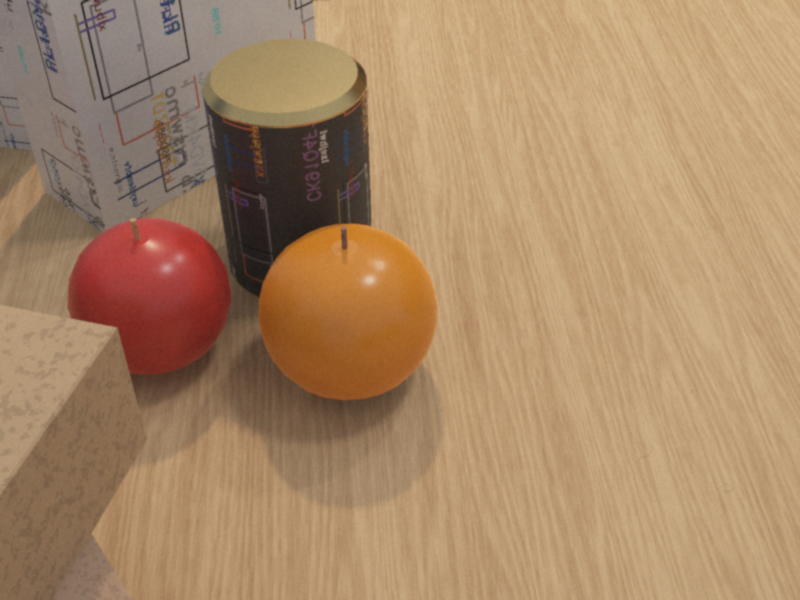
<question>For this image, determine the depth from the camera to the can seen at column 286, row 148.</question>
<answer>44.2 cm.</answer>
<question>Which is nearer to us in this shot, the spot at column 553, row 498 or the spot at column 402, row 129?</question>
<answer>The spot at column 553, row 498.</answer>
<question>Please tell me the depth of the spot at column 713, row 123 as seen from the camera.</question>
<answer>62.8 cm.</answer>
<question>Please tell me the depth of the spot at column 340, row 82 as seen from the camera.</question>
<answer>45.3 cm.</answer>
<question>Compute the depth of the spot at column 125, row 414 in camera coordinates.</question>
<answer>34.5 cm.</answer>
